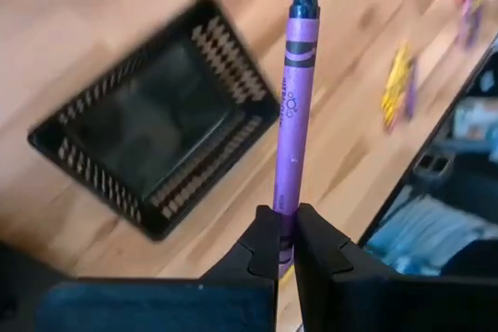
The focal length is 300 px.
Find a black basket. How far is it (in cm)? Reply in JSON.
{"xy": [158, 147], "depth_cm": 26.1}
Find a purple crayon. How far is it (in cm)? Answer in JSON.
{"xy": [282, 207], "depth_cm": 9.6}
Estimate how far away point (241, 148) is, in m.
0.25
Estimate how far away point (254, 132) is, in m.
0.25
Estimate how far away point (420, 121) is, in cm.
49.6
